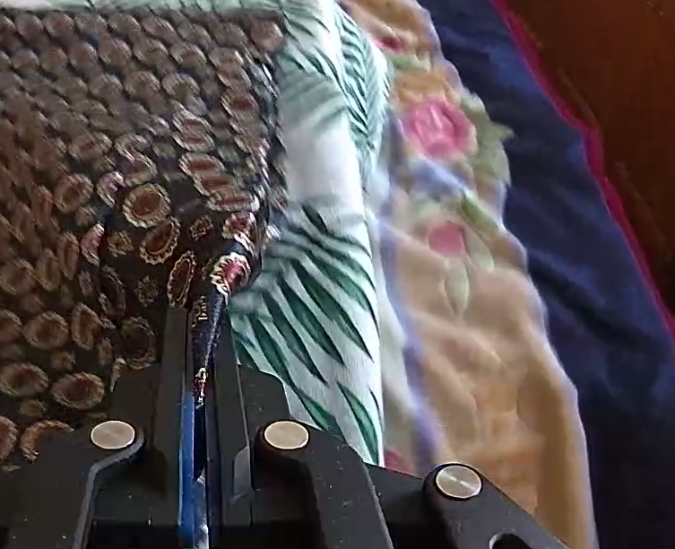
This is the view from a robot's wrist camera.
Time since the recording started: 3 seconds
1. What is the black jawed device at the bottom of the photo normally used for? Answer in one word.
Gripping
2. What is the distance between the camera and the navy cover seen at <558, 185>? A rough figure will do.
Roughly 646 millimetres from the viewpoint.
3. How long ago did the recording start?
The recording started 3 seconds ago.
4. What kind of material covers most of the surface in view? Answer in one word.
Fabric
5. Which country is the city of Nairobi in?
Nairobi is in Kenya.
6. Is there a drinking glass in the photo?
No, there isn't one.
